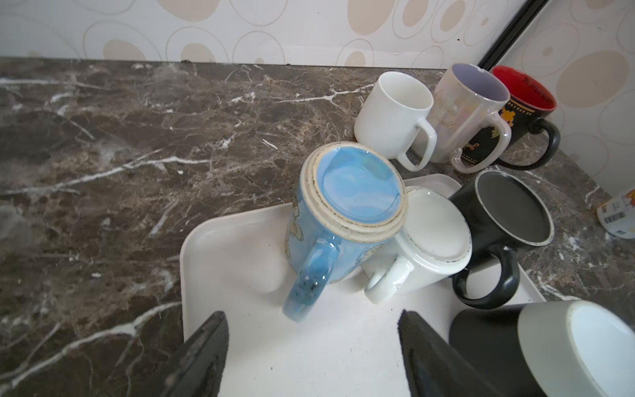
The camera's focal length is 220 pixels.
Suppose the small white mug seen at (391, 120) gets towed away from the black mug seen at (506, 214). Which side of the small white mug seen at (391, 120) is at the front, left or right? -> Left
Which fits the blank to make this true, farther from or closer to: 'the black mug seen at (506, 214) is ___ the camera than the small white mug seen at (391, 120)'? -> Closer to
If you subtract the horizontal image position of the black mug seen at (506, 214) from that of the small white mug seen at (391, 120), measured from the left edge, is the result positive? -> No
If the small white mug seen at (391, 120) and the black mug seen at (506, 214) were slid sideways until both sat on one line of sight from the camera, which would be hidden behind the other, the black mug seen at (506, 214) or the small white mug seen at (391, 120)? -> The small white mug
